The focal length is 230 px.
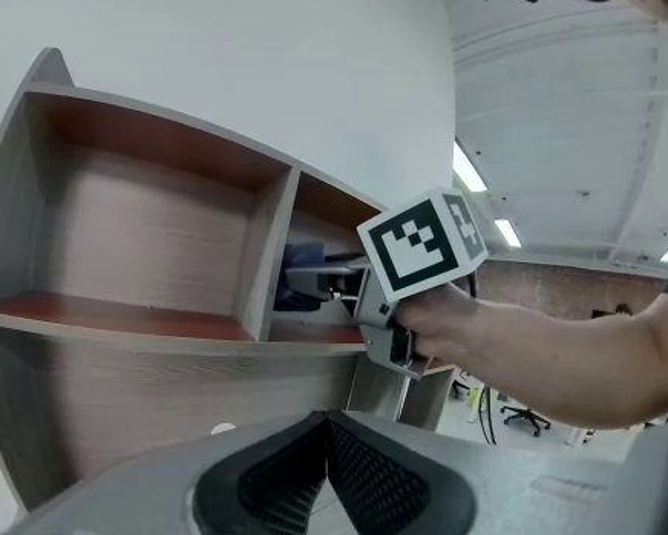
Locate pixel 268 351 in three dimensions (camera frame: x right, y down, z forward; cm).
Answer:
(-7.6, 9.7, 25.1)

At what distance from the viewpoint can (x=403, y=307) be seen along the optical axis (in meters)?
0.184

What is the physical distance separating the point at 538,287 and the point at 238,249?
5.692m

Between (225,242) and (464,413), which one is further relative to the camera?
(464,413)

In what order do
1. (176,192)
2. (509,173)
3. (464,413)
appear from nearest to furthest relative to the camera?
1. (176,192)
2. (464,413)
3. (509,173)

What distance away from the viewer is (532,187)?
2490 mm

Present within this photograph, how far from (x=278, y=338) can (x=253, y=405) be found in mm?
209

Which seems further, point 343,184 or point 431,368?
point 431,368

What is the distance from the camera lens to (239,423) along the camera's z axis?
1.171 feet

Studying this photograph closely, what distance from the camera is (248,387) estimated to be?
369 millimetres

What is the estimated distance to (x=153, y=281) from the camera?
0.911 feet

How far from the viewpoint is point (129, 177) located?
251 millimetres

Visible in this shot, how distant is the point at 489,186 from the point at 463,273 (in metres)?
3.598

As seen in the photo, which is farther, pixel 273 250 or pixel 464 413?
pixel 464 413

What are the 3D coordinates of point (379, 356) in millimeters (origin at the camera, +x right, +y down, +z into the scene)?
(46, 89, 219)

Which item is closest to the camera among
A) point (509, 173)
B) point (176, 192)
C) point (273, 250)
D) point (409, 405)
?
point (273, 250)

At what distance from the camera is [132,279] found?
0.850 feet

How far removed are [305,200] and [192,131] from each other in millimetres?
192

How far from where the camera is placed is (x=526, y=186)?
252.0 cm

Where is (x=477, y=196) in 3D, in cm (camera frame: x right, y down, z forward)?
(218.0, -112.6, 321.5)

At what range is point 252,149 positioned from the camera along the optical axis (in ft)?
0.760

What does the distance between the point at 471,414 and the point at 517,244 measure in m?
3.090

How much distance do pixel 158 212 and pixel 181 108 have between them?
16.9 centimetres
